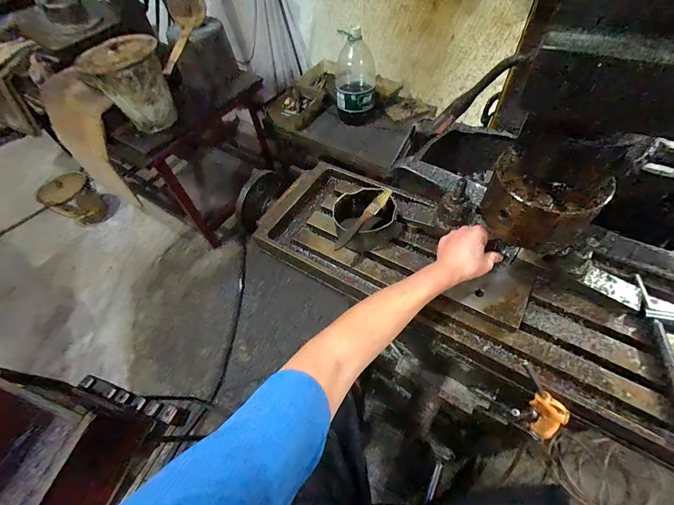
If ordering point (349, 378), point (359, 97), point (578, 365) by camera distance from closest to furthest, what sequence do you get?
1. point (349, 378)
2. point (578, 365)
3. point (359, 97)

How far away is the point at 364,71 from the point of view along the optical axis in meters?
1.405

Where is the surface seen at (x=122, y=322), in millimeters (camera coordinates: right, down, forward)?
(-1028, 334, 1514)

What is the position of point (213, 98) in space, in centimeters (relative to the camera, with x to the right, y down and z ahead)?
(-55.4, -69.5, 142.4)

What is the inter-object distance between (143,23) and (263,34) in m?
0.628

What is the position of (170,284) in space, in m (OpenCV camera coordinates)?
(-0.863, 0.167, 1.640)

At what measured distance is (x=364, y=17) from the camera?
4.923 ft

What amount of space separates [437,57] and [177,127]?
3.971 feet

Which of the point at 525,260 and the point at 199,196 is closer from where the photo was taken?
the point at 525,260

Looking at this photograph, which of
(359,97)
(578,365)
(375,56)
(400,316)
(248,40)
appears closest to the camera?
(400,316)

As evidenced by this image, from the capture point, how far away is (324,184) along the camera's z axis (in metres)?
0.694

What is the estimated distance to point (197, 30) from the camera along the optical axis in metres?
1.267

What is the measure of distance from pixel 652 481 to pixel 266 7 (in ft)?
8.452

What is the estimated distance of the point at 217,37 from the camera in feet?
4.254

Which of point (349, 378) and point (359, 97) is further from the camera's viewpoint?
point (359, 97)

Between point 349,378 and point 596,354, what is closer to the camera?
point 349,378

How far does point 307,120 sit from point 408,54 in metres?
0.578

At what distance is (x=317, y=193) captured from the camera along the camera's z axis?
686 millimetres

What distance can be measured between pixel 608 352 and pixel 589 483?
37.81 inches

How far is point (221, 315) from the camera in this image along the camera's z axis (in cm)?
146.7

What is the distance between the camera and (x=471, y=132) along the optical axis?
0.684m

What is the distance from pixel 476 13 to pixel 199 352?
1822 millimetres

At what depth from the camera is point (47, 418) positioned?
1.925 feet
